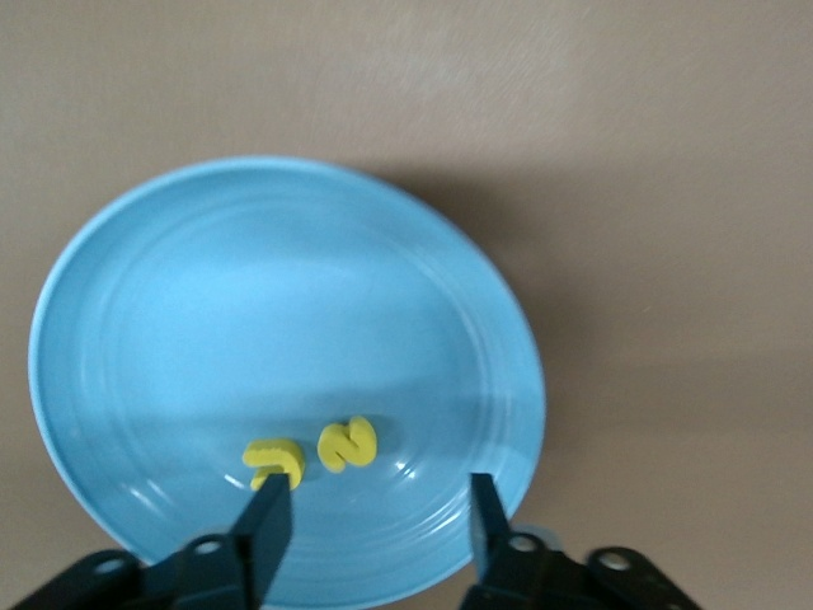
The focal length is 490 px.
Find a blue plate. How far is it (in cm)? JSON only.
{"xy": [255, 292], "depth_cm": 18.9}
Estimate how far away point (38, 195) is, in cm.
18.4
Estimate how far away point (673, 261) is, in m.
0.19
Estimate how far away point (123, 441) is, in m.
0.20
